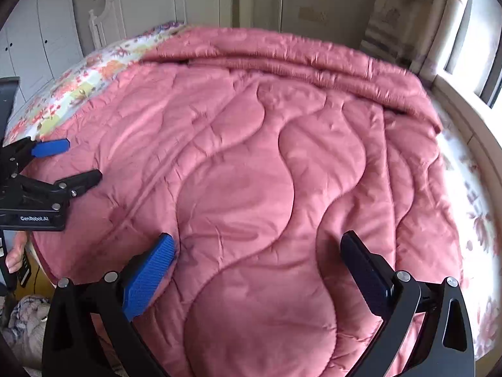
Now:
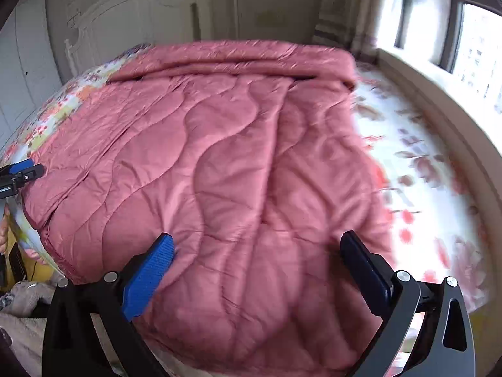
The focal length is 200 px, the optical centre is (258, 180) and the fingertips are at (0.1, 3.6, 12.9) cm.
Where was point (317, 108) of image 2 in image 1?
[422, 166]
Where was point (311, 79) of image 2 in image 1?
[404, 116]
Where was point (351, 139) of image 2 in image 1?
[451, 210]
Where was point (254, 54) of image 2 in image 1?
[343, 66]
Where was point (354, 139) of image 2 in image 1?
[452, 211]
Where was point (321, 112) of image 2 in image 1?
[425, 170]
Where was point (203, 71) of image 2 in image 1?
[278, 72]
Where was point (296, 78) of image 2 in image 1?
[384, 108]
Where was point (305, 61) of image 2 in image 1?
[394, 89]
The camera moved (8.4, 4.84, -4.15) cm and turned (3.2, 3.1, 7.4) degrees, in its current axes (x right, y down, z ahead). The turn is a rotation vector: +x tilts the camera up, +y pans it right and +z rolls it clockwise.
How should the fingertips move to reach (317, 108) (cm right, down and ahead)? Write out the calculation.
Same point in image 1: (422, 166)
Lens distortion: too large to triangulate
Estimated depth ≈ 19.2 cm
Right of the camera ≈ 6.1 cm
Down from the camera ≈ -7.4 cm
From the fingertips = (right, down, depth) - fingertips = (6.1, -7.4, 19.2) - (0.1, 3.6, 12.9) = (6.0, -11.0, 6.3) cm
Between the fingers? no
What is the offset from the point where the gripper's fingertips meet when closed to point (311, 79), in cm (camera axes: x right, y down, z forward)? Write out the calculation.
Same point in image 1: (404, 116)
Lens distortion: too large to triangulate
Estimated depth ≈ 24.0 cm
Right of the camera ≈ 7.3 cm
Down from the camera ≈ -13.6 cm
From the fingertips = (right, down, depth) - fingertips = (7.3, -13.6, 24.0) - (0.1, 3.6, 12.9) = (7.2, -17.2, 11.1) cm
Between the fingers? no
